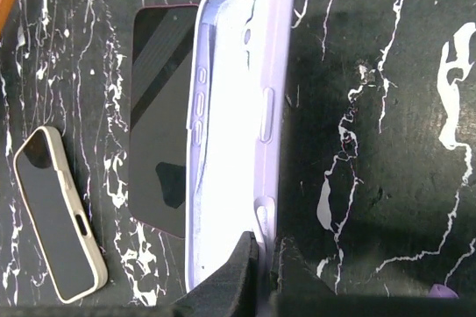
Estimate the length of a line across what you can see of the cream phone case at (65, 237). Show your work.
True size ~ 15.1 cm
Edges: (30, 136), (86, 295)
Size in pixels = sqrt((86 - 30)**2 + (295 - 136)**2) = 169 px
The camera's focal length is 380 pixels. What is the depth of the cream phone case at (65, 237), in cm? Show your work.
Depth = focal length * true size / size in pixels = 380 * 15.1 / 169 = 34.0 cm
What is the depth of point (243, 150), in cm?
16.7
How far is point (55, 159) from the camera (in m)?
0.318
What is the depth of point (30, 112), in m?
0.359
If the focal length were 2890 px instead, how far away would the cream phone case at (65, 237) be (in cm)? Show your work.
Depth = focal length * true size / size in pixels = 2890 * 15.1 / 169 = 258.2 cm
